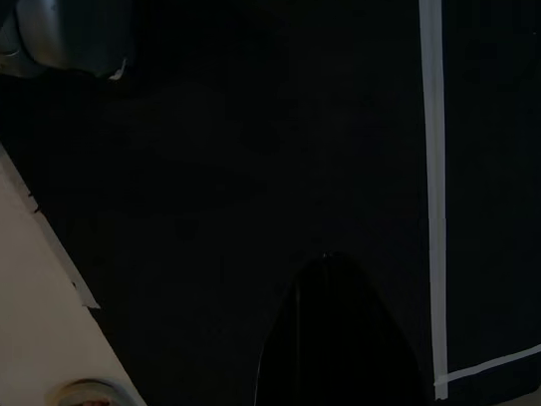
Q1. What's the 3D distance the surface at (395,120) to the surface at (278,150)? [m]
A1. Approx. 0.150 metres.

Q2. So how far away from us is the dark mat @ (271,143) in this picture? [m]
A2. Approx. 0.461 metres.

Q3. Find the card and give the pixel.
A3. I can't see the card here.

